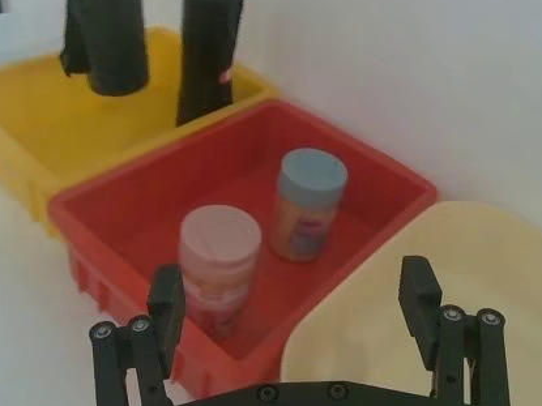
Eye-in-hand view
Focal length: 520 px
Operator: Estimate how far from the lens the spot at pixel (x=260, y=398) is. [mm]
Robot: It's roughly 118 mm from the lens.
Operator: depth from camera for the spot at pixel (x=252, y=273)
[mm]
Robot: Approximately 322 mm.
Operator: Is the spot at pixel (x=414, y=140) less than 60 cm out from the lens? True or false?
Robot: True.
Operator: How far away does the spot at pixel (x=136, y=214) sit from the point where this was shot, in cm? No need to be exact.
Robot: It's roughly 40 cm from the lens.
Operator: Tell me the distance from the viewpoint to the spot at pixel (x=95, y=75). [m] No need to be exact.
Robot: Roughly 0.33 m.
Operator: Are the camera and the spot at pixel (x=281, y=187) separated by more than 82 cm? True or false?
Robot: False.
